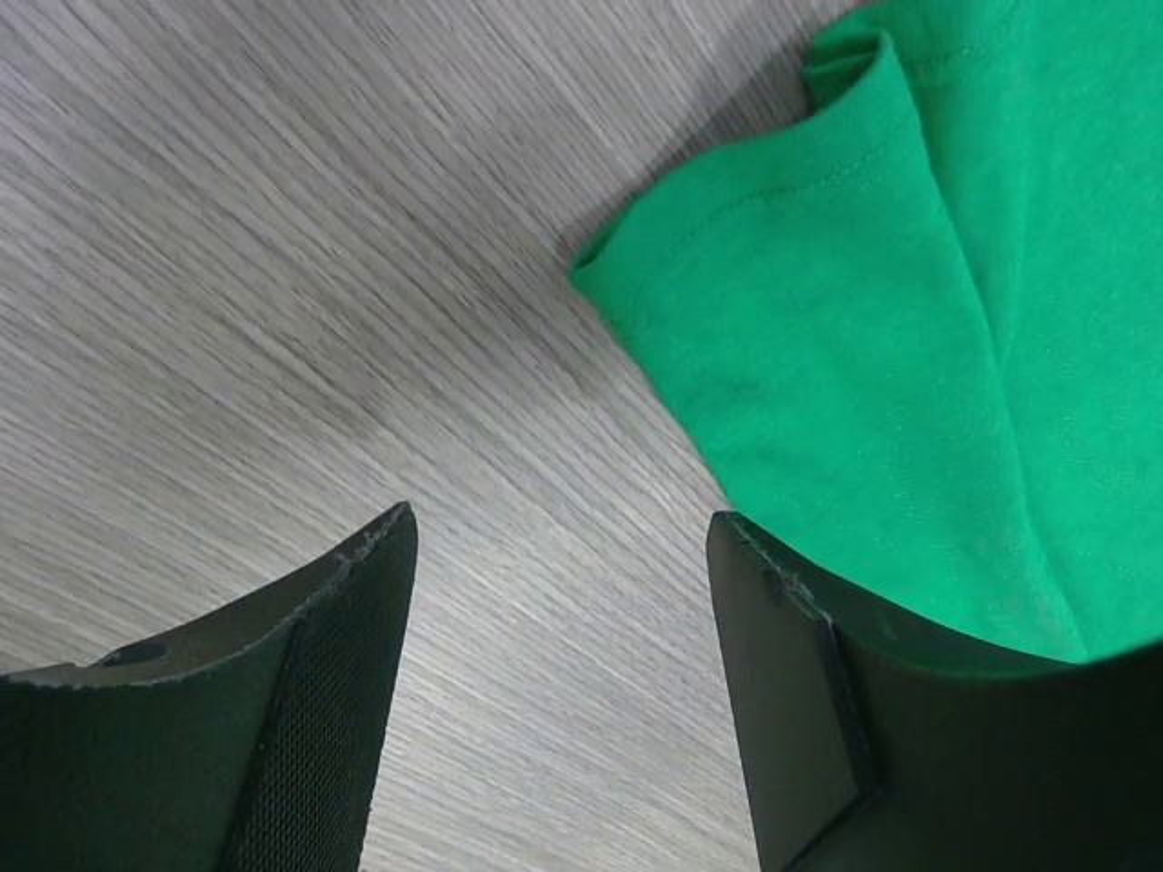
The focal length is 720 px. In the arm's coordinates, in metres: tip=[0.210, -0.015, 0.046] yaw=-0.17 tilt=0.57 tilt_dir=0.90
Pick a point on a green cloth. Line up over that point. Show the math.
Green cloth: pixel (891, 300)
Going straight down, the gripper lands at: (525, 458)
Error right in the image ≈ 0.100 m
Error up in the image ≈ 0.037 m
Image right, in the arm's axes = (cos(yaw), sin(yaw)) = (cos(-0.17), sin(-0.17)) = (0.986, -0.169)
Image up, in the arm's axes = (-sin(yaw), cos(yaw)) = (0.169, 0.986)
Move = error right × image right + error up × image up = 0.100 × (0.986, -0.169) + 0.037 × (0.169, 0.986) = (0.105, 0.020) m
Goal = tip + move = (0.210, -0.015) + (0.105, 0.020) = (0.315, 0.005) m
Distance to move = √(0.105² + 0.020²) = 0.107 m
Lined up to begin with (within 0.02 m)? 0.107 ≥ 0.02, so no
